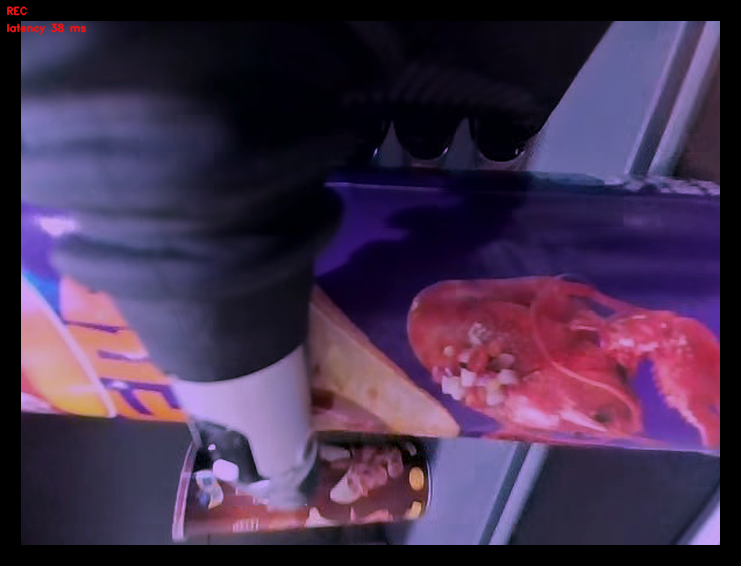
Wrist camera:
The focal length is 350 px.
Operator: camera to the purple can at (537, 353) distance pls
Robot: Around 0.08 meters
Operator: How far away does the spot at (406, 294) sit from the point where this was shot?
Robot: Around 0.08 meters
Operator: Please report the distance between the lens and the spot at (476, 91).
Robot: Around 0.07 meters
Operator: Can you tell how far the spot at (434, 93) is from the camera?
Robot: Around 0.07 meters
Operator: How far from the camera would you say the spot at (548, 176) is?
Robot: Around 0.09 meters
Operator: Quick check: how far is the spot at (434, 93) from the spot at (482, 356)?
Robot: Around 0.06 meters
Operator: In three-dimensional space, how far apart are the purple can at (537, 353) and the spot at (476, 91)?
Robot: Around 0.06 meters
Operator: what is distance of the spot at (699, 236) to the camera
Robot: Around 0.08 meters
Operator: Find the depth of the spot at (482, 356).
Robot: Around 0.08 meters
